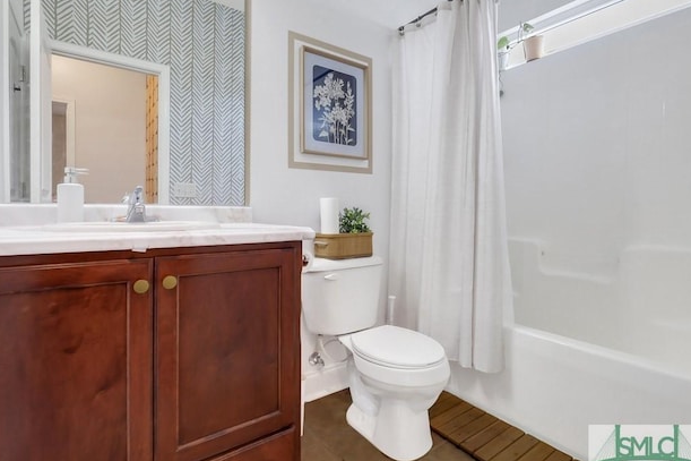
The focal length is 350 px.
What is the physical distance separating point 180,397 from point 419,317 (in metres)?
1.33

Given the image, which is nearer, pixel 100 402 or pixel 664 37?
pixel 100 402

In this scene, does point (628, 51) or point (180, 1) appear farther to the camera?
point (628, 51)

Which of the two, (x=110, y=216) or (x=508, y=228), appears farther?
(x=508, y=228)

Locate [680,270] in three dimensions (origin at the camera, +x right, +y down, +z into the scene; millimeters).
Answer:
(1658, 196, 1744)

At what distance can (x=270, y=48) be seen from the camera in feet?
5.53

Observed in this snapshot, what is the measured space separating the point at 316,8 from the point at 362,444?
212cm

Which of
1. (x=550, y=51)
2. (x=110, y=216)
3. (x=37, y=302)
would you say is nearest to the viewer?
(x=37, y=302)

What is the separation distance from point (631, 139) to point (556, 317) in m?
1.09

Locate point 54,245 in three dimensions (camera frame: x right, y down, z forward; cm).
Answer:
(-58, 3, 69)

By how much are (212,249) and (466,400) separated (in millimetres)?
1573

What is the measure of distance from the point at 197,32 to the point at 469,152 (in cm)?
134

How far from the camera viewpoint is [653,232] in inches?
72.2

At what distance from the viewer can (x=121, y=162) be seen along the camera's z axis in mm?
1345

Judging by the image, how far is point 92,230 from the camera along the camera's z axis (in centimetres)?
95

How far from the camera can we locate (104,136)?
131cm

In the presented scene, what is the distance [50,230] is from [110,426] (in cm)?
55

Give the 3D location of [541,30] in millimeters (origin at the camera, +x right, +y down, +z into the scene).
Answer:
(1178, -1205, 2121)

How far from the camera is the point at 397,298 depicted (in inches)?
83.5

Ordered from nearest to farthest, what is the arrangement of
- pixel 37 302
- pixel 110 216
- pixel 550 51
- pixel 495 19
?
pixel 37 302
pixel 110 216
pixel 495 19
pixel 550 51

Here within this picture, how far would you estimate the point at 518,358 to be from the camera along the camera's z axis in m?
1.56

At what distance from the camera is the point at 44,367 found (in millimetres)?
703

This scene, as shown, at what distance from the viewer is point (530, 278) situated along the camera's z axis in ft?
7.44
